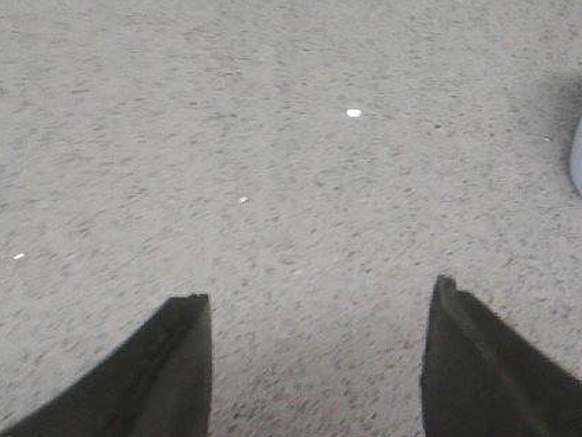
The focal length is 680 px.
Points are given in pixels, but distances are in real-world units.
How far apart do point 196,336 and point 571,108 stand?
347 millimetres

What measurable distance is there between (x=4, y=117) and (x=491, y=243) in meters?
0.273

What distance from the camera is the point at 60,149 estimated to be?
374mm

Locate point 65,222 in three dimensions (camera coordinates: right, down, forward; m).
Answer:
(-0.115, 0.002, 0.355)

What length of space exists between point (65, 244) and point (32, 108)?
8.9 centimetres

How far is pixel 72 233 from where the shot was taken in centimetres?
35.2

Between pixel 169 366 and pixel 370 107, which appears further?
pixel 370 107

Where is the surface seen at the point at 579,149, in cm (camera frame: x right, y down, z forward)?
(14.9, -3.6, 34.6)

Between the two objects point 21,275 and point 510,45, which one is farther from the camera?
point 510,45

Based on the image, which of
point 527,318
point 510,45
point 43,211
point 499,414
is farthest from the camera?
point 510,45

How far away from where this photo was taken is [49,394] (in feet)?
1.039

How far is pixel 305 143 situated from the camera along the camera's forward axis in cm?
37.9

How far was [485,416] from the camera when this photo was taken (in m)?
0.092

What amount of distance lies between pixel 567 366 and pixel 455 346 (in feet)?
0.823

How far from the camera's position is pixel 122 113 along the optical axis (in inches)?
15.17

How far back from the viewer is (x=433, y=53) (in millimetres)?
409

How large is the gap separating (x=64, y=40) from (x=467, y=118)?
0.243 m

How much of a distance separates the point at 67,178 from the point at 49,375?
103 mm

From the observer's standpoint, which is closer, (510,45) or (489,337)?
(489,337)

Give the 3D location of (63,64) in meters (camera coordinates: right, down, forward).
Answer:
(-0.133, -0.090, 0.400)

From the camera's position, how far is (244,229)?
35.4 centimetres

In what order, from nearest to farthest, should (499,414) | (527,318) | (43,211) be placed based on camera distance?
1. (499,414)
2. (527,318)
3. (43,211)

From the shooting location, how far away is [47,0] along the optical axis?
42.1 centimetres
